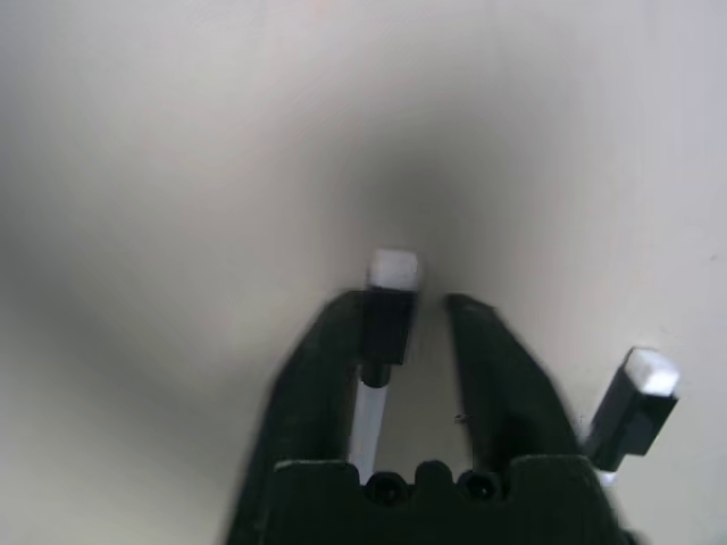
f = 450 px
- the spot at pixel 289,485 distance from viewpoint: 0.061 m.
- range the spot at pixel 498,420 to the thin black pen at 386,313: 0.046 m.
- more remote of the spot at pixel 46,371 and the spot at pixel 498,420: The spot at pixel 46,371.
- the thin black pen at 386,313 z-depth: 0.122 m.
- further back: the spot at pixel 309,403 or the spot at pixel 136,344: The spot at pixel 136,344.
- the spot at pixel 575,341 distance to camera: 0.127 m.
